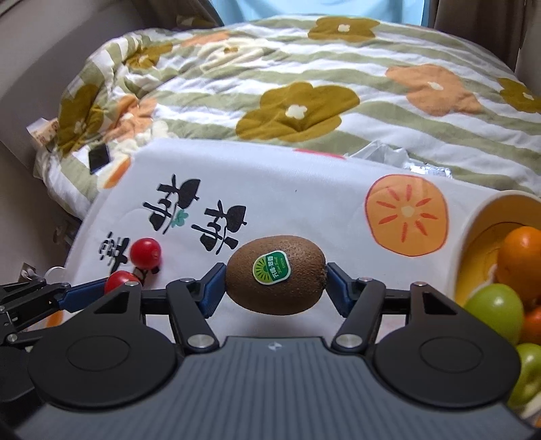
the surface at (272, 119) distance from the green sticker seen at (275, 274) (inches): 21
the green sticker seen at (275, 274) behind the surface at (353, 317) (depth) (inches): 2
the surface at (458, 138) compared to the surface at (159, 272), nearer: surface at (159, 272)
